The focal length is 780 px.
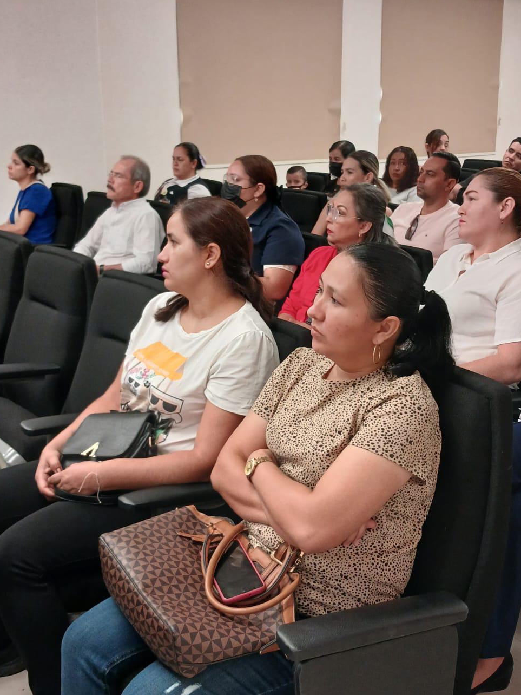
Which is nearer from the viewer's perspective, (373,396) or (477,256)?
(373,396)

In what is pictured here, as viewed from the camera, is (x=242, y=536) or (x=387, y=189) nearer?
(x=242, y=536)

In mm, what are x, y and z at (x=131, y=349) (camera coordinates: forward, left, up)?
(1968, 324, -4)

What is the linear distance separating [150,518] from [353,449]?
46 cm

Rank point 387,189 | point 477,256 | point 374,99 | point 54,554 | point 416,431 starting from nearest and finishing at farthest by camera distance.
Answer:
point 416,431 < point 54,554 < point 477,256 < point 387,189 < point 374,99

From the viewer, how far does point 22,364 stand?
2413 mm

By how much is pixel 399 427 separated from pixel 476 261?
1.23 m

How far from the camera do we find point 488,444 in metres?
1.21

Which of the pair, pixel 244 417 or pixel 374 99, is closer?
pixel 244 417

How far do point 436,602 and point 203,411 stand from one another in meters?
0.73

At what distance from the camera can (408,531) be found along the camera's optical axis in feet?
4.19

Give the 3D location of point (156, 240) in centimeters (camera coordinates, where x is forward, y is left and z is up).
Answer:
(393, 53, 54)

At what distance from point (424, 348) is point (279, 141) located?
6708 mm

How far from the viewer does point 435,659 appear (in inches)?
46.6

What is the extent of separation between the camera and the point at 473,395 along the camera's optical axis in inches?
48.6

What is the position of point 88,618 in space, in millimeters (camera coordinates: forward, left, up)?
(1391, 301, -474)

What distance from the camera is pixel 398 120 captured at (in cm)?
862

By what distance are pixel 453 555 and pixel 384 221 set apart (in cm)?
163

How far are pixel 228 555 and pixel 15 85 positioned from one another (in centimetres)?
498

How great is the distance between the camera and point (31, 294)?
105 inches

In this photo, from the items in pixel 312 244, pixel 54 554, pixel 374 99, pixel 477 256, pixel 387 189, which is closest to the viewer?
pixel 54 554

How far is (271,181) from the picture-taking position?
3119mm

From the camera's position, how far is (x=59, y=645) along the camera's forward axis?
1630 mm
